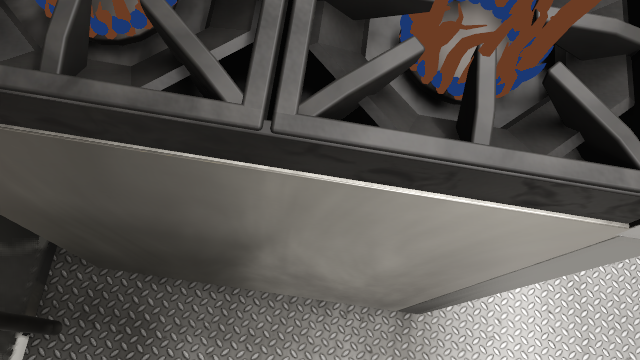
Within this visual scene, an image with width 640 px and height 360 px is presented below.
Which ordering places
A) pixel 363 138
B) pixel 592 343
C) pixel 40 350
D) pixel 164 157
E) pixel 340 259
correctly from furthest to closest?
pixel 592 343 → pixel 40 350 → pixel 340 259 → pixel 164 157 → pixel 363 138

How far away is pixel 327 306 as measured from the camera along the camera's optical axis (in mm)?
1233

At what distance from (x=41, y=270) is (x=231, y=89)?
3.305 ft

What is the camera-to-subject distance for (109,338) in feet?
3.813

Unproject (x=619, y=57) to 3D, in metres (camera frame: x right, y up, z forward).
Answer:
(0.240, 0.098, 0.420)

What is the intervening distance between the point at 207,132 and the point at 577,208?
0.931 feet

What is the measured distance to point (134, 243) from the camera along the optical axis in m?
0.790

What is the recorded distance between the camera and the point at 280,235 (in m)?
0.609

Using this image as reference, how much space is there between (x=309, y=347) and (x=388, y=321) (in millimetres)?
196

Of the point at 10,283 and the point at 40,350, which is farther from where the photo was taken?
the point at 40,350

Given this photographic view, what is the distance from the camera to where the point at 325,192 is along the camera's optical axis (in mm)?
435

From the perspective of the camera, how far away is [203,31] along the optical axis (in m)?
0.412

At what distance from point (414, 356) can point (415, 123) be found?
3.116 feet

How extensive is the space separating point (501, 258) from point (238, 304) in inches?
30.55

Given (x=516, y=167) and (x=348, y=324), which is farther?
(x=348, y=324)

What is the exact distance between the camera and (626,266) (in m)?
1.343

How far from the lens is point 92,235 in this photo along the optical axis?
773 mm

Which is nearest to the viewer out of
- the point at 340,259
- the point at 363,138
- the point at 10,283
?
the point at 363,138

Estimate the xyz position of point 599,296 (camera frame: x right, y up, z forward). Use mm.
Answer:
(698, -291, 1310)

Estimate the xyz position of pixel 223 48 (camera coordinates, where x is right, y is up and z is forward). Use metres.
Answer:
(-0.071, 0.096, 0.383)

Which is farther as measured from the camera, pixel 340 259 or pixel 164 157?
pixel 340 259

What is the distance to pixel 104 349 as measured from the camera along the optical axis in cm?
115.4

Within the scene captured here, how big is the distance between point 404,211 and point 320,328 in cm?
82.6
